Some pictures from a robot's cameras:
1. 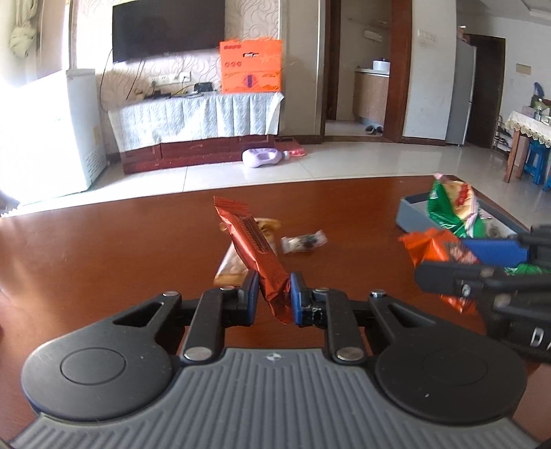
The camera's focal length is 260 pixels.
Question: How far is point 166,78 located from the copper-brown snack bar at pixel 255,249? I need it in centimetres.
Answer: 216.8 centimetres

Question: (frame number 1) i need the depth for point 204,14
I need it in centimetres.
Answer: 150.7 centimetres

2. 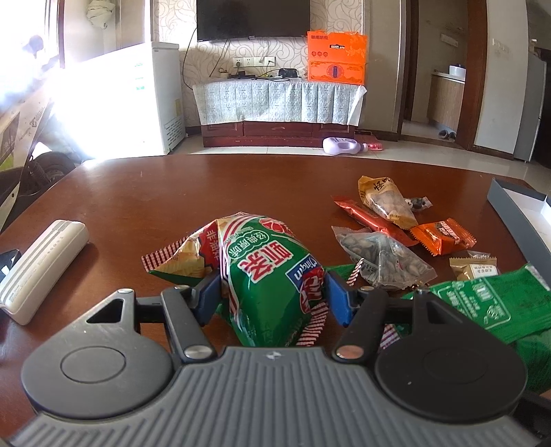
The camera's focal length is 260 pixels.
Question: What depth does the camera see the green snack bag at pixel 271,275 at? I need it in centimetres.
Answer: 12.6 centimetres

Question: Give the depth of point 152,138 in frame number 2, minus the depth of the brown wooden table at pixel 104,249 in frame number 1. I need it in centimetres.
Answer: 136.7 centimetres

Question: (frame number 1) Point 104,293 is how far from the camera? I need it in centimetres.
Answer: 22.7 centimetres

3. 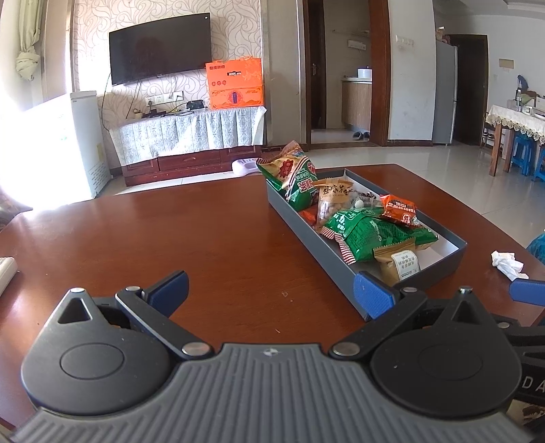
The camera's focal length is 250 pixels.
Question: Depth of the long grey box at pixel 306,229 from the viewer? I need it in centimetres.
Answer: 32.2 centimetres

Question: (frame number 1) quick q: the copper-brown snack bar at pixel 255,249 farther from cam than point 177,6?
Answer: nope

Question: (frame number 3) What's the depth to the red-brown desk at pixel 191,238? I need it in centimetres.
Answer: 37.8 centimetres

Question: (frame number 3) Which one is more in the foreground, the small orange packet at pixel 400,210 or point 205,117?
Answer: the small orange packet at pixel 400,210

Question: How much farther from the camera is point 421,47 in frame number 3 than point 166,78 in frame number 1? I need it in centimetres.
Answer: 46.6 centimetres

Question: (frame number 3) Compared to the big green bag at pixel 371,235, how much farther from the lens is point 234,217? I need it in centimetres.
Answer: 15.6 centimetres

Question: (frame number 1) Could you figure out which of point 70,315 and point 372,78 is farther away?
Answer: point 372,78

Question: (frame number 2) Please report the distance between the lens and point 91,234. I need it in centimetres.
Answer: 27.9 centimetres

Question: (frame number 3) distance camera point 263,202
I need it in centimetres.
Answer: 47.8 centimetres

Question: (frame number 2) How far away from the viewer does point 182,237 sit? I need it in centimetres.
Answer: 28.1 centimetres

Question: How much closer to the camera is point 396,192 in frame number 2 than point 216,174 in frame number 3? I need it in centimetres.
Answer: 169.8 centimetres

